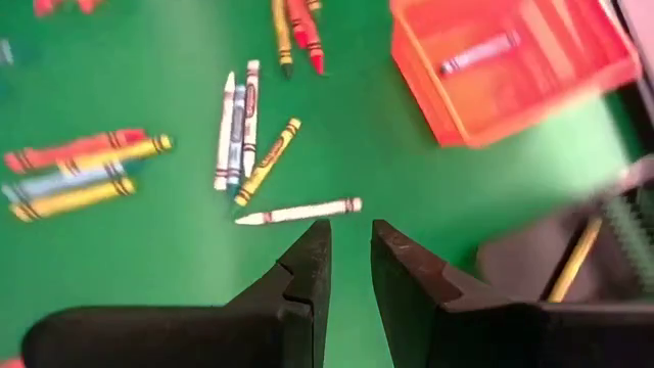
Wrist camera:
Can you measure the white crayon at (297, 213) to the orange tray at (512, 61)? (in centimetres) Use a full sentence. The estimated distance from the orange tray at (512, 61) to the white crayon at (297, 213) is 23.0 cm.
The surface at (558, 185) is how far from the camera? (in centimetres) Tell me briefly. The surface at (558, 185) sits 27.7 cm from the camera.
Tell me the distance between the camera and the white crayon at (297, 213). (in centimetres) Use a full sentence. The distance between the camera and the white crayon at (297, 213) comes out to 25.1 cm.
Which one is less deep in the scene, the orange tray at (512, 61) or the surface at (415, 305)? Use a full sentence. In this photo, of the orange tray at (512, 61) and the surface at (415, 305), the one closer to the camera is the surface at (415, 305).
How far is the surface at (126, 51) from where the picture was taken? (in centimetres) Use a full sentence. The distance between the lens and the surface at (126, 51) is 26.1 cm.
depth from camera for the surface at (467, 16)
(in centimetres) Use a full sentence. The surface at (467, 16) lies at roughly 27.7 cm from the camera.
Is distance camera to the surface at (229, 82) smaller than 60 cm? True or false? True.
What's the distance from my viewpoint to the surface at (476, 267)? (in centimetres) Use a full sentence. The camera sees the surface at (476, 267) at a depth of 25.7 cm.
